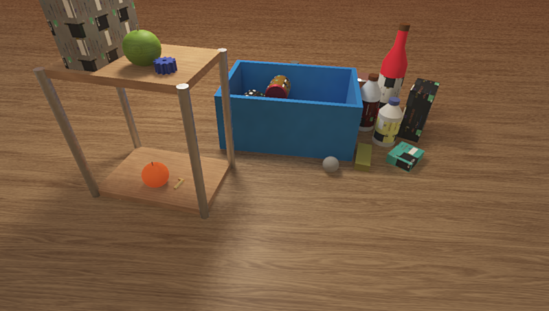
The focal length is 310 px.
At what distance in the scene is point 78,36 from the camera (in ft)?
1.704

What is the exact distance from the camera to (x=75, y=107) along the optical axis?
1094 mm

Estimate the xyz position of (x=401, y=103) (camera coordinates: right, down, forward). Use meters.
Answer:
(0.469, -0.193, 1.159)

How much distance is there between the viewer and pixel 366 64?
1462 mm

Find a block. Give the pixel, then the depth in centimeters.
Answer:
(363,157), 85.5 centimeters

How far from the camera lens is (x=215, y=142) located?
936 millimetres

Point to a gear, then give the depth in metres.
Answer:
(165, 65), 0.546 metres

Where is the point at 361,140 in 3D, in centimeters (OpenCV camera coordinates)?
(26.8, -4.7, 96.1)

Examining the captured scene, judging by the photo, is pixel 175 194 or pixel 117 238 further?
pixel 175 194

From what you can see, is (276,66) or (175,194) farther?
(276,66)

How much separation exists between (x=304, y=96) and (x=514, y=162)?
2.095ft

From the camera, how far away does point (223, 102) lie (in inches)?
28.56

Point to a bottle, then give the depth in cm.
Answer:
(369, 102), 93.9 cm

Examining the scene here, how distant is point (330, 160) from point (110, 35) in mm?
558

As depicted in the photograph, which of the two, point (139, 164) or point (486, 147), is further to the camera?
point (486, 147)

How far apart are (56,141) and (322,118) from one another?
78.5 cm

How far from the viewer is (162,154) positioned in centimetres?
85.9

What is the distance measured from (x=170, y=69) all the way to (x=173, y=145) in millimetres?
404

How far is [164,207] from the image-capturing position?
2.374ft

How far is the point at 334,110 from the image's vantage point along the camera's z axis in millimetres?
788
